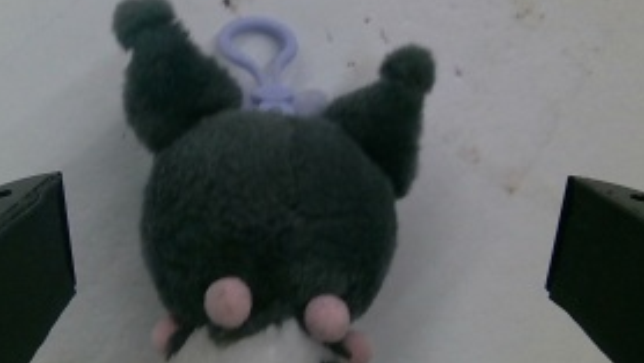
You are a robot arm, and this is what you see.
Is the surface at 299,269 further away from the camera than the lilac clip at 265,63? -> No.
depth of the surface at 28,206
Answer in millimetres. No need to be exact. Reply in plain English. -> Estimated at 78 mm.
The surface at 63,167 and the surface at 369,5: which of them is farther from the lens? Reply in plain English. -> The surface at 369,5 is farther.
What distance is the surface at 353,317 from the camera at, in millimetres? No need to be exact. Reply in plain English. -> Estimated at 118 mm.
